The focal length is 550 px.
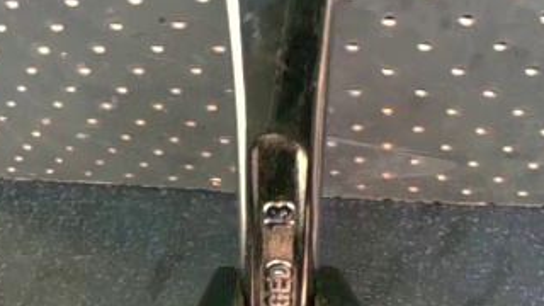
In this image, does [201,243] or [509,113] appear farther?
[201,243]

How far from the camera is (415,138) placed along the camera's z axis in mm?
251

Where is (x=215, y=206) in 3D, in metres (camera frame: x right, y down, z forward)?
(-0.032, 0.030, 0.317)

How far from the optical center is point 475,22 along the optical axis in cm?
18.7

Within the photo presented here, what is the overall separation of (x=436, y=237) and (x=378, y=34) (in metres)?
0.132

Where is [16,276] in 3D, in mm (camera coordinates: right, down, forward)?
(-145, 69, 317)

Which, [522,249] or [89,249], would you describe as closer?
[522,249]

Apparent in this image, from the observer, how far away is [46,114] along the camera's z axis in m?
0.278

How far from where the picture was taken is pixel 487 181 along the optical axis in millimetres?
272

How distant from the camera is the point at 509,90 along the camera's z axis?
0.703 feet

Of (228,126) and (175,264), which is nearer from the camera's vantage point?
(228,126)

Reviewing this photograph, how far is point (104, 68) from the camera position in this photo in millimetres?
239

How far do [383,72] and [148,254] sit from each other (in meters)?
0.170

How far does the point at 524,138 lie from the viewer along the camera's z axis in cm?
23.9

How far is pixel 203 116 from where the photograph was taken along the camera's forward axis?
0.260 metres

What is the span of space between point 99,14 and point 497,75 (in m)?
0.155

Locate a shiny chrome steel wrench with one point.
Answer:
(279,14)

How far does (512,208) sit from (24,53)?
0.249 meters
